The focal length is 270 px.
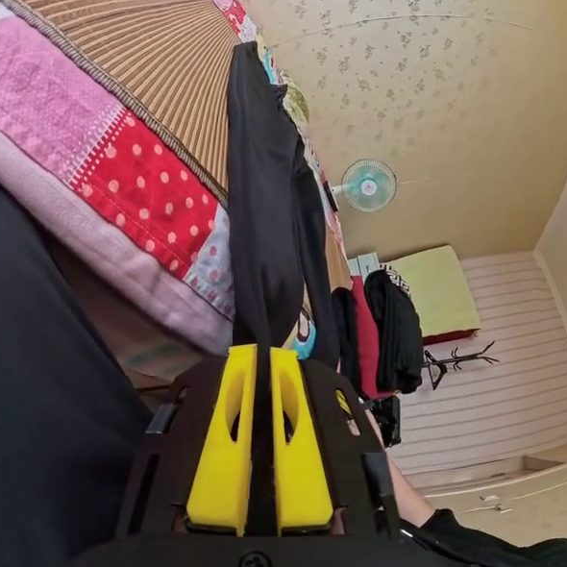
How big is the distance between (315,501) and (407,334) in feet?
2.803

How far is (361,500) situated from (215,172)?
11.03 inches

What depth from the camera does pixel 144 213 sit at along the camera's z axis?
0.606 ft

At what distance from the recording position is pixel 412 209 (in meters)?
2.374

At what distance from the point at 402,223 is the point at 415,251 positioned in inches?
19.56

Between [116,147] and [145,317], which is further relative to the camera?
[145,317]

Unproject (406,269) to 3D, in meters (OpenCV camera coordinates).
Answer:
(1.292, -0.193, 2.789)

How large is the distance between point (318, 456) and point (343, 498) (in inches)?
0.58

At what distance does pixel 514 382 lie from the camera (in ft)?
7.006

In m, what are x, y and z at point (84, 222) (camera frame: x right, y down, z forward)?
(-0.121, -0.045, 0.144)

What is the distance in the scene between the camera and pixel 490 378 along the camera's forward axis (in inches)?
88.59

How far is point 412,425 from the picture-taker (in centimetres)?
232.1

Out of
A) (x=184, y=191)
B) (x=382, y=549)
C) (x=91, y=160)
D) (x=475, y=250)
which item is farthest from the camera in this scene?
(x=475, y=250)

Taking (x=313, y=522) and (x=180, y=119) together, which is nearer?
(x=313, y=522)

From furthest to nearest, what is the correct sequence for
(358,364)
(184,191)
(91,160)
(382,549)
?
(358,364) → (184,191) → (91,160) → (382,549)

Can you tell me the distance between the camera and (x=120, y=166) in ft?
0.531

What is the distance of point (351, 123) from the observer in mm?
1759

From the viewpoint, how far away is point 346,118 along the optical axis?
5.673 ft

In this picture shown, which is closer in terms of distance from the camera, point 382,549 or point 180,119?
point 382,549

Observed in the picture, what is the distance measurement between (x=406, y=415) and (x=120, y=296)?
286.2cm

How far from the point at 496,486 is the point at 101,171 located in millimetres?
2386

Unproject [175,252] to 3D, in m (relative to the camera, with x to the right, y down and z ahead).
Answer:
(-0.087, -0.028, 0.215)

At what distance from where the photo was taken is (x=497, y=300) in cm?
260.8
